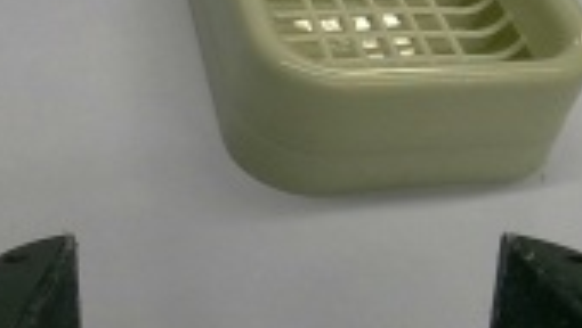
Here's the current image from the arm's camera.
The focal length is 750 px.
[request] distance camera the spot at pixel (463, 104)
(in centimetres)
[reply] The spot at pixel (463, 104) has a depth from the camera of 17.2 cm.
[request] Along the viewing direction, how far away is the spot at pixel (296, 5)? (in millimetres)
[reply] The spot at pixel (296, 5) appears at a camera distance of 206 mm.
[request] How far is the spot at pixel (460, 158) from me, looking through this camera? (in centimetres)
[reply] Along the camera's viewing axis, the spot at pixel (460, 158) is 18.4 cm out.
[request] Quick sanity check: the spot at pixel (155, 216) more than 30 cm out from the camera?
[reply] No.
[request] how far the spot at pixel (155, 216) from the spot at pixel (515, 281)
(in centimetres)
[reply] The segment joining the spot at pixel (155, 216) and the spot at pixel (515, 281) has a length of 9.2 cm.
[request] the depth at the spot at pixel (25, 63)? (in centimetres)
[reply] From where the picture was taken, the spot at pixel (25, 63) is about 19.5 cm away.
